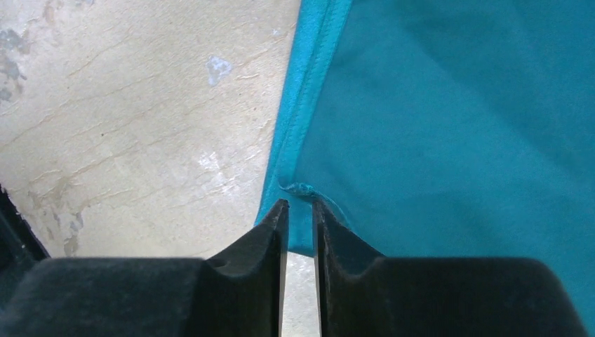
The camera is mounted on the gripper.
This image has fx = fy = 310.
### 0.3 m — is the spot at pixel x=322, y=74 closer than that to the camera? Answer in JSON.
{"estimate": true}

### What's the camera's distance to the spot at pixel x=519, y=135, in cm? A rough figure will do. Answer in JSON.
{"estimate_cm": 15}

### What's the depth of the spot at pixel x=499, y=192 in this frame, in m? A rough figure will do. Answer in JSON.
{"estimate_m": 0.16}

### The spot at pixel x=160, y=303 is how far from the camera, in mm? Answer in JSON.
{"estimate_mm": 32}

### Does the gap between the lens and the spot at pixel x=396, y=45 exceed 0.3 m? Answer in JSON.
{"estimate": false}

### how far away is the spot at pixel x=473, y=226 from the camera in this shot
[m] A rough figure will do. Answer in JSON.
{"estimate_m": 0.16}

